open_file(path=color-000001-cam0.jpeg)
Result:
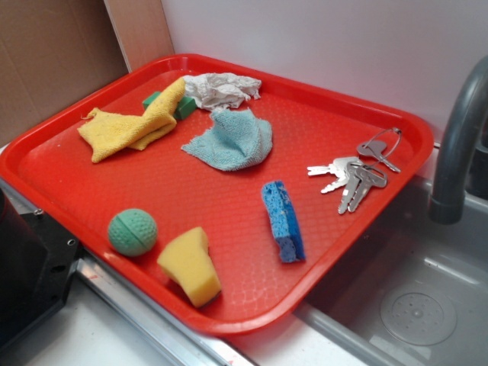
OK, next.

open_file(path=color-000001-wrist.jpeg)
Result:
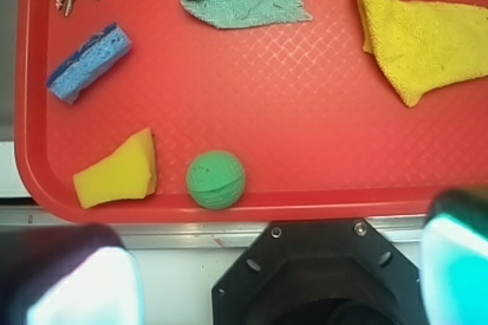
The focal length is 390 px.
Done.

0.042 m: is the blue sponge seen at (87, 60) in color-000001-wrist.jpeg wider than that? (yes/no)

No

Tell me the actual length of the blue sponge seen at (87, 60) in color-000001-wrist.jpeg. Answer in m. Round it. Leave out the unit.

0.07

